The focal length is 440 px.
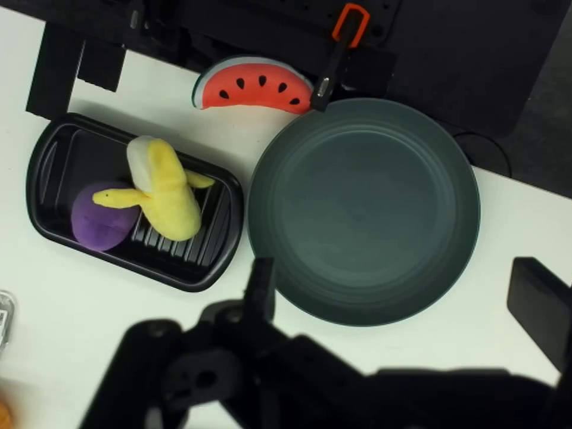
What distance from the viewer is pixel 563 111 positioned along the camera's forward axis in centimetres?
115.0

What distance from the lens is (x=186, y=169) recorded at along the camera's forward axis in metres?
0.498

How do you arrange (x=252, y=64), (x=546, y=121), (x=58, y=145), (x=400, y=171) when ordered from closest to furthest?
(x=252, y=64), (x=400, y=171), (x=58, y=145), (x=546, y=121)

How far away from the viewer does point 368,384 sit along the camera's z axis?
0.084m

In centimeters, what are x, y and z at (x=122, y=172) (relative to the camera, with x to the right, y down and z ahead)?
(-19.5, -5.0, 53.3)

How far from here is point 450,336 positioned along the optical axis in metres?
0.509

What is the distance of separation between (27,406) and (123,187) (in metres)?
0.349

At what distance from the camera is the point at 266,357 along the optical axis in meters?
0.093

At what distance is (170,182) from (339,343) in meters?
0.276

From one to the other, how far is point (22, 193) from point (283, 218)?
330 mm

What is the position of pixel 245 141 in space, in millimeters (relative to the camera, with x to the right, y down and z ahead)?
(-46, -84, 508)

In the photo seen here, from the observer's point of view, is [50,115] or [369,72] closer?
[369,72]

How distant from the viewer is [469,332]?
0.504 metres

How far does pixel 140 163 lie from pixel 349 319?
280mm

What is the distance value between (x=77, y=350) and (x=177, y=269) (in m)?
0.189

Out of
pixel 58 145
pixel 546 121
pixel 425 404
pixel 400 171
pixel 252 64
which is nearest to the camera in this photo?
pixel 425 404

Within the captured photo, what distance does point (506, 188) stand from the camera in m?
0.474

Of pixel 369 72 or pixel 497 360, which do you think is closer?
pixel 369 72

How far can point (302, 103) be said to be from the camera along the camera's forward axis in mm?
471

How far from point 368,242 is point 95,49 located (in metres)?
0.386

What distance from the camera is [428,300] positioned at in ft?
1.577

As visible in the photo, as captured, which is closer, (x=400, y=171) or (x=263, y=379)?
(x=263, y=379)

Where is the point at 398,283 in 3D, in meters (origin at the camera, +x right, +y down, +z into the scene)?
(0.131, 0.080, 0.500)
